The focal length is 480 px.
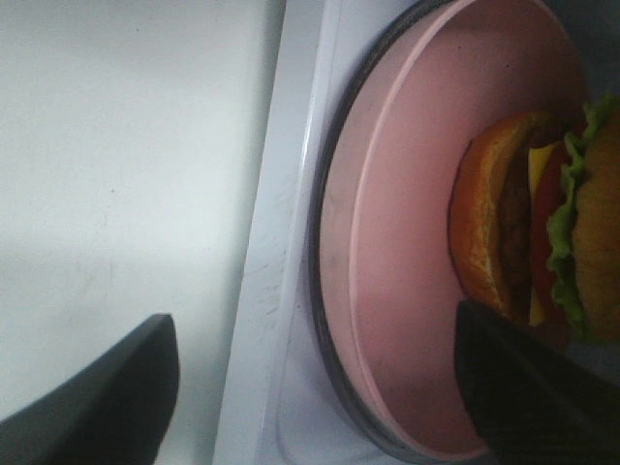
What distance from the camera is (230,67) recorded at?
20.9 centimetres

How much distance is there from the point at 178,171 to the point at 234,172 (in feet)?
0.086

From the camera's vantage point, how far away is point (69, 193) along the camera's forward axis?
6.88 inches

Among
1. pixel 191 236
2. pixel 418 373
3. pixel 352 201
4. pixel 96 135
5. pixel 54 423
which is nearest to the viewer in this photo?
pixel 54 423

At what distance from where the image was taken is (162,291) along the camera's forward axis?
201mm

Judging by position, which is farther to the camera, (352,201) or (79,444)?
(352,201)

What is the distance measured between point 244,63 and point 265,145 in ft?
0.136

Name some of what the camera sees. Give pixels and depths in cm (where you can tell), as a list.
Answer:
- burger (517, 228): 23.3 cm
- pink plate (387, 232): 23.1 cm
- glass turntable (322, 291)

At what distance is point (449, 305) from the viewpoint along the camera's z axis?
264mm

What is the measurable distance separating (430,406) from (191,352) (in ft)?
0.378

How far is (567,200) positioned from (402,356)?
0.344 ft

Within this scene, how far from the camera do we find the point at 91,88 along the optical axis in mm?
175

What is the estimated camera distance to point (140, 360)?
0.100 meters

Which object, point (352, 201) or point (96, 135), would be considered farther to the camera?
point (96, 135)

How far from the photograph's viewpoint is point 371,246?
224 millimetres

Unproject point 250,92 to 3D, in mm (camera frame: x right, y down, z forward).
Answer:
(-27, -55, 217)

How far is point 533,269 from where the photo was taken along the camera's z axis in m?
0.223

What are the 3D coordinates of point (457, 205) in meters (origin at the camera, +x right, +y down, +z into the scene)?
(0.075, -0.005, 0.247)
